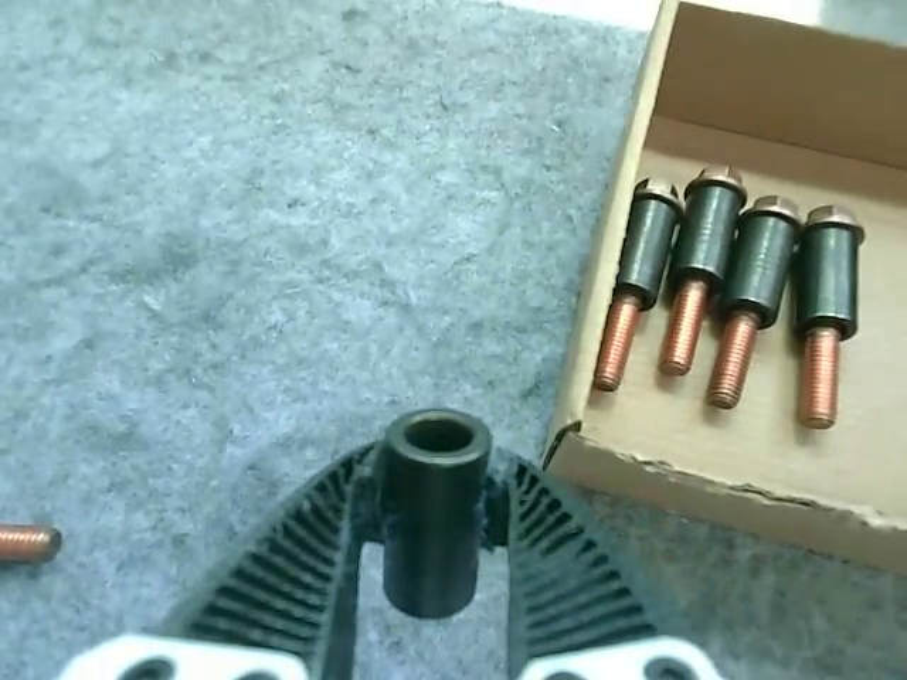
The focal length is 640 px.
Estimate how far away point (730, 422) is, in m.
0.20
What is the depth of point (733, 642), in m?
0.17
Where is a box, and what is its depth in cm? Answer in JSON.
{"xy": [710, 489], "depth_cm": 14.4}
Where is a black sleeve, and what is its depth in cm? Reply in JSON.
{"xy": [432, 503], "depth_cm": 11.3}
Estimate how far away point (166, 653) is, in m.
0.07
